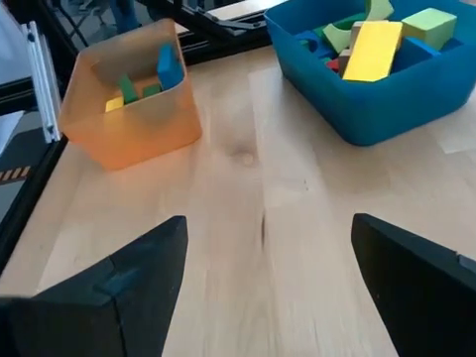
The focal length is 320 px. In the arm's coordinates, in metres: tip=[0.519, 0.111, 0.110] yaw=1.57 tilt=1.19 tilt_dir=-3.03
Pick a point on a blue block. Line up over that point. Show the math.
Blue block: pixel (170, 67)
Going straight down, the gripper lands at: (306, 348)
Error right in the image ≈ -0.098 m
Error up in the image ≈ 0.270 m
Image right, in the arm's axes = (cos(yaw), sin(yaw)) = (cos(1.57), sin(1.57)) = (0.001, 1.000)
Image up, in the arm's axes = (-sin(yaw), cos(yaw)) = (-1.000, 0.001)
Move = error right * image right + error up * image up = -0.098 * (0.001, 1.000) + 0.270 * (-1.000, 0.001) = (-0.270, -0.098) m
Target = tip + move = (0.519, 0.111) + (-0.270, -0.098) = (0.249, 0.013) m
Distance to move = sqrt((-0.270)^2 + (-0.098)^2) = 0.287 m
Lined up to begin with (within 0.02 m)? 0.287 >= 0.02, so no
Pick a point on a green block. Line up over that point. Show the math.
Green block: pixel (125, 84)
Going straight down, the gripper lands at: (306, 348)
Error right in the image ≈ -0.163 m
Error up in the image ≈ 0.286 m
Image right, in the arm's axes = (cos(yaw), sin(yaw)) = (cos(1.57), sin(1.57)) = (0.001, 1.000)
Image up, in the arm's axes = (-sin(yaw), cos(yaw)) = (-1.000, 0.001)
Move = error right * image right + error up * image up = -0.163 * (0.001, 1.000) + 0.286 * (-1.000, 0.001) = (-0.286, -0.163) m
Target = tip + move = (0.519, 0.111) + (-0.286, -0.163) = (0.233, -0.052) m
Distance to move = sqrt((-0.286)^2 + (-0.163)^2) = 0.329 m
Lined up to begin with (within 0.02 m)? 0.329 >= 0.02, so no
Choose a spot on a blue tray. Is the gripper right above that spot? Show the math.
Blue tray: pixel (372, 110)
Going straight down, the gripper lands at: (306, 348)
Error right in the image ≈ 0.075 m
Error up in the image ≈ 0.133 m
Image right, in the arm's axes = (cos(yaw), sin(yaw)) = (cos(1.57), sin(1.57)) = (0.001, 1.000)
Image up, in the arm's axes = (-sin(yaw), cos(yaw)) = (-1.000, 0.001)
Move = error right * image right + error up * image up = 0.075 * (0.001, 1.000) + 0.133 * (-1.000, 0.001) = (-0.133, 0.075) m
Target = tip + move = (0.519, 0.111) + (-0.133, 0.075) = (0.386, 0.186) m
Distance to move = sqrt((-0.133)^2 + 0.075^2) = 0.153 m
Lined up (within 0.02 m)? 0.153 >= 0.02, so no
